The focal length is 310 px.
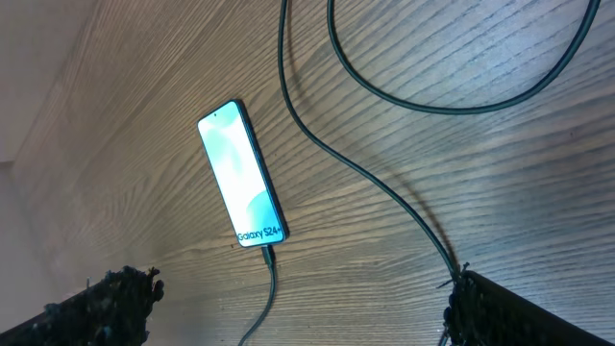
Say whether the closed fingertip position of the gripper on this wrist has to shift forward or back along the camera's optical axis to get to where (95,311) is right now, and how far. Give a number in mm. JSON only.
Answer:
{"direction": "back", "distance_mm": 26}

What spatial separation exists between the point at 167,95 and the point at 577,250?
0.430m

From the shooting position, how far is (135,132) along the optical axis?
0.458 meters

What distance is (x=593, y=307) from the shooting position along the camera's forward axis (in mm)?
201

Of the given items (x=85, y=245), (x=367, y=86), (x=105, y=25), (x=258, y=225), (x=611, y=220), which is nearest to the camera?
(x=611, y=220)

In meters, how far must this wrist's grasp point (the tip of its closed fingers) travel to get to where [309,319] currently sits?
0.281

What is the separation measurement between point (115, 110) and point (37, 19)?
0.508ft

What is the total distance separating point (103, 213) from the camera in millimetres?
584

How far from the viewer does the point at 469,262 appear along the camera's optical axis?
0.237 m

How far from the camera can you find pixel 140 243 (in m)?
0.525

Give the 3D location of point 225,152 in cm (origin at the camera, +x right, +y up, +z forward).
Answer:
(-8.8, 2.2, 34.8)

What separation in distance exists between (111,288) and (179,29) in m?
0.359

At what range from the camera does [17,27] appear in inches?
17.36

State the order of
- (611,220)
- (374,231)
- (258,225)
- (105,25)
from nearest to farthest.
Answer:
(611,220) < (374,231) < (258,225) < (105,25)

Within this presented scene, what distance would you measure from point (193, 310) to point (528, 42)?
0.513m

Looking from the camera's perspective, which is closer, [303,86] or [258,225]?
[303,86]

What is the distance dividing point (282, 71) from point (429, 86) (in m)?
0.129

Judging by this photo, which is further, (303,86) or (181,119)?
(181,119)

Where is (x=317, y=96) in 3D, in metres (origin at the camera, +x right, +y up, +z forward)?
(0.012, 0.067, 0.279)

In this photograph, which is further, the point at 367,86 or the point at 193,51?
the point at 193,51

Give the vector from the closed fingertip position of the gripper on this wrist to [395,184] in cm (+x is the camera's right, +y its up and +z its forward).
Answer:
(7.5, 2.5, 16.2)

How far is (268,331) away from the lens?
0.388 m

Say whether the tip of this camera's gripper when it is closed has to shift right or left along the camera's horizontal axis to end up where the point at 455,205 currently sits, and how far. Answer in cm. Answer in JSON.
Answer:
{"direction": "right", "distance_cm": 11.4}

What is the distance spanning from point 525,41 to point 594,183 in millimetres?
96

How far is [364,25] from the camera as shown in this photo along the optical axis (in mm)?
242

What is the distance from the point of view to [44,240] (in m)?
0.832

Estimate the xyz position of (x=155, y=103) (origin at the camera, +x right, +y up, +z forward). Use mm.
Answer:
(-201, 92, 417)
